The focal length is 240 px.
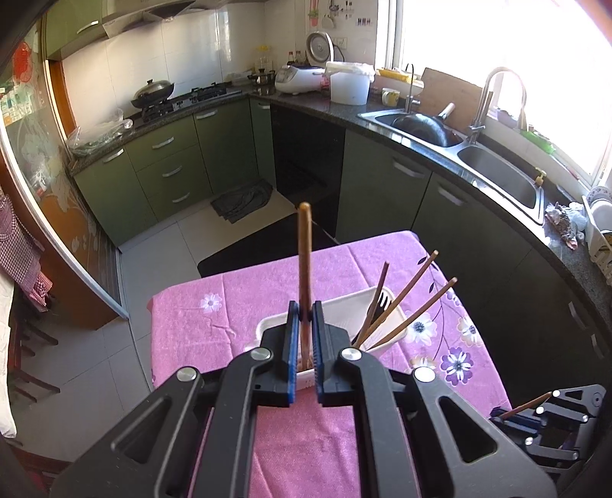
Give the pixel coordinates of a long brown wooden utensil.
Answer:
[305,249]

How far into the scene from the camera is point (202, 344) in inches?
13.77

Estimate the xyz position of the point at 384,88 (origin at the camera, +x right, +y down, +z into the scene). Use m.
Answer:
(0.455, -0.918, 1.036)

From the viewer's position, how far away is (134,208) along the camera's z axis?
4.229 feet

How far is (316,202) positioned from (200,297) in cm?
104.2

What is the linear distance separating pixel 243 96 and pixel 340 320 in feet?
5.129

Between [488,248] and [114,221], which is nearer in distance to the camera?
[488,248]

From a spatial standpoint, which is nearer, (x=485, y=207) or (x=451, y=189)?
(x=485, y=207)

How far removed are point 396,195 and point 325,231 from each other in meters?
0.650

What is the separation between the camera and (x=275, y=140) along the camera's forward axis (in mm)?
1336

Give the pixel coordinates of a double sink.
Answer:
[497,165]

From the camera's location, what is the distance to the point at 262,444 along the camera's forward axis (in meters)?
0.247

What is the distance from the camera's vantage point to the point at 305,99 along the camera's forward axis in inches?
41.20

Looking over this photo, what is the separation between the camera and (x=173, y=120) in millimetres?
1103

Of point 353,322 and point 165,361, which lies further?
point 165,361

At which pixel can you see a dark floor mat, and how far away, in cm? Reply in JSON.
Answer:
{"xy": [260, 245], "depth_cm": 143.2}

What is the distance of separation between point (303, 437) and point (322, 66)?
165.0cm

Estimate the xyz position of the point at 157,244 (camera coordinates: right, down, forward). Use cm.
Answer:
(-105.6, -5.2, 147.3)

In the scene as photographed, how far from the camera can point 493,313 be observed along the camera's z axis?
62.0 cm

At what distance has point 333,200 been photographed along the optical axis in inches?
46.84
